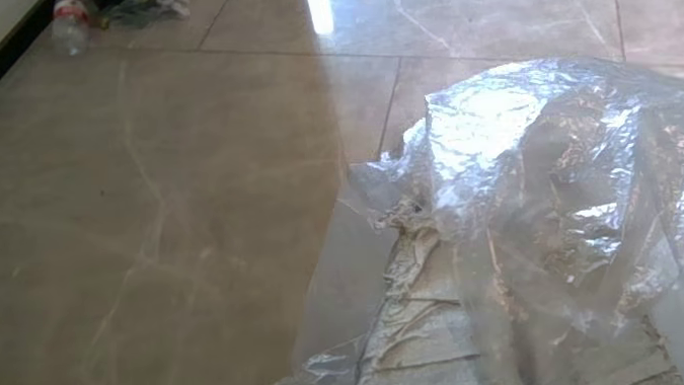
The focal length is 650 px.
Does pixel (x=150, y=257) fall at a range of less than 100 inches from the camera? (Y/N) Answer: Y
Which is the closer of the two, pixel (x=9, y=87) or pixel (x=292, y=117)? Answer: pixel (x=292, y=117)
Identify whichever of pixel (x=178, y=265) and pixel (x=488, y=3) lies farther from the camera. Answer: pixel (x=488, y=3)
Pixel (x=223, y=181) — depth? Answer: 42.1 inches
